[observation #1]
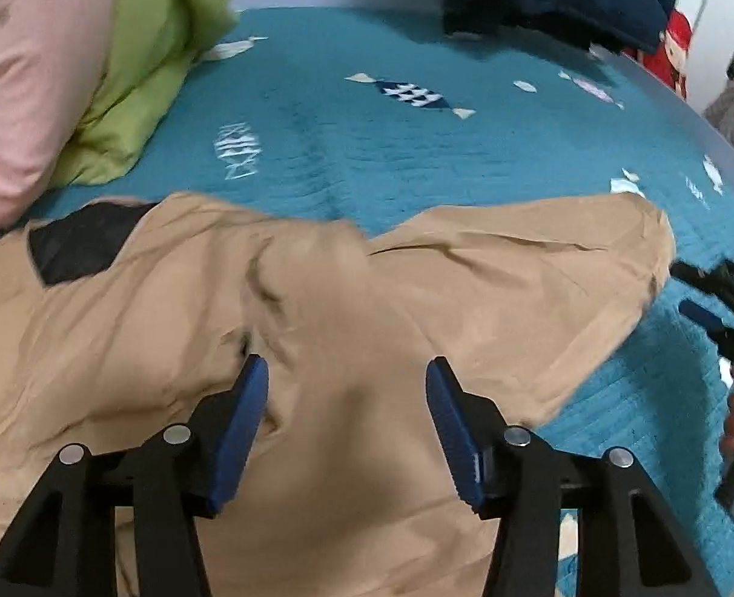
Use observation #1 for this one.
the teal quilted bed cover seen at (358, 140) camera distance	32.9 centimetres
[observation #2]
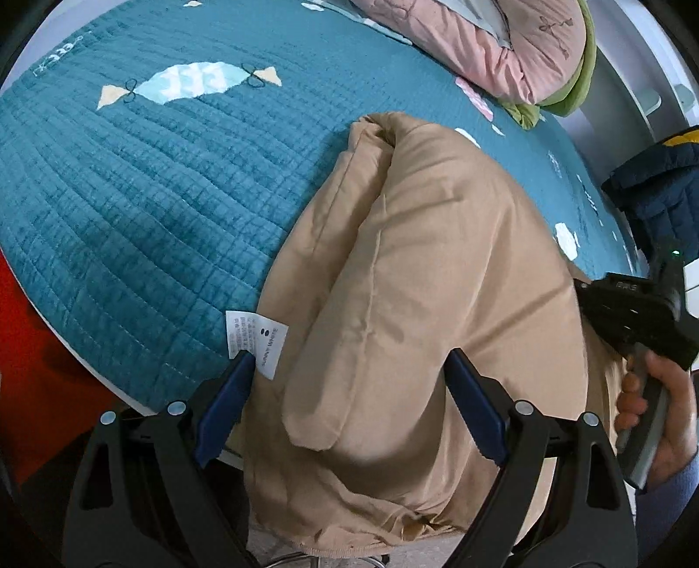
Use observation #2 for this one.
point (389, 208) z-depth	11.2 centimetres
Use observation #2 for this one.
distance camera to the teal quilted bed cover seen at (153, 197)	11.2 centimetres
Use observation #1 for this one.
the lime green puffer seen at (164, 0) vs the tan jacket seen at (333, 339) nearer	the tan jacket
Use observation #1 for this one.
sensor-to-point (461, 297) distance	21.5 centimetres
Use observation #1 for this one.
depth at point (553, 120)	43.5 centimetres
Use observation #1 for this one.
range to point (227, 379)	17.0 centimetres
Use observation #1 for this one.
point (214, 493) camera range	6.2 centimetres
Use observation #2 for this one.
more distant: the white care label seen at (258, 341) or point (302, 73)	point (302, 73)
